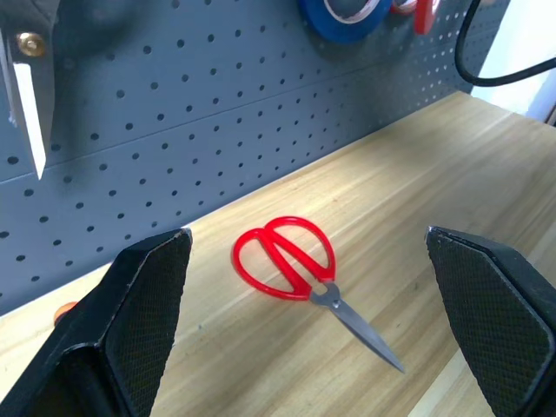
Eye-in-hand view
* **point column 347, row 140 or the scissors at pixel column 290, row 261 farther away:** point column 347, row 140
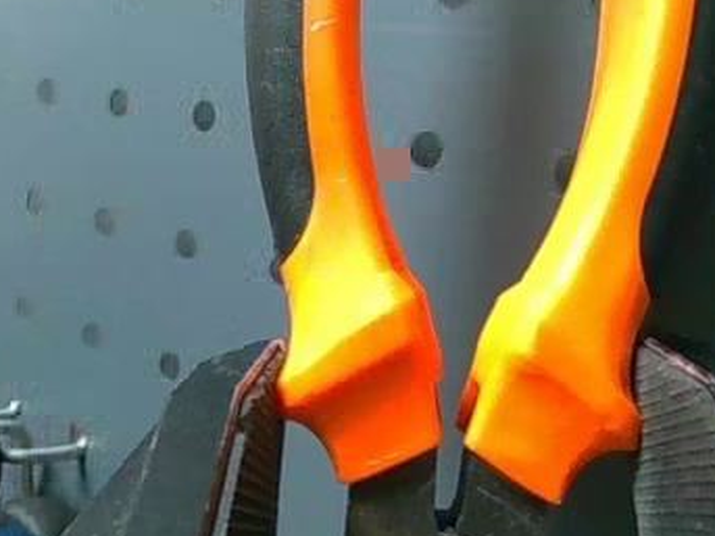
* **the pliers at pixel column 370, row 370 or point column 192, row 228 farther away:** point column 192, row 228
